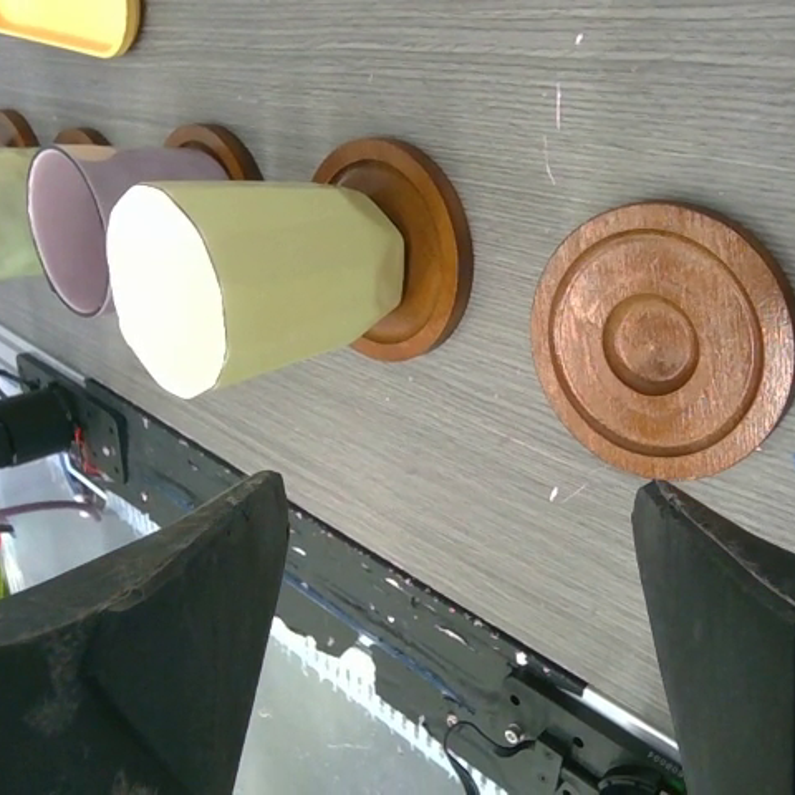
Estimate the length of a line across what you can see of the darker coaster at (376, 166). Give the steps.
Actual size ≈ 10.2 cm
Opposite edges: (375, 139), (426, 351)
Size in the image = sqrt((426 - 375)^2 + (351 - 139)^2) = 218 px
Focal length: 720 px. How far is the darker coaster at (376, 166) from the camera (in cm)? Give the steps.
Distance from the camera = focal length * actual size / size in the image = 720 * 10.2 / 218 = 33.7 cm
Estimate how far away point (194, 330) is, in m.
0.272
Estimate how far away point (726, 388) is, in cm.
26.3
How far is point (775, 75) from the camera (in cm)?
23.2
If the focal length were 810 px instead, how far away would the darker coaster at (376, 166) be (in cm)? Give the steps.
Distance from the camera = focal length * actual size / size in the image = 810 * 10.2 / 218 = 37.9 cm
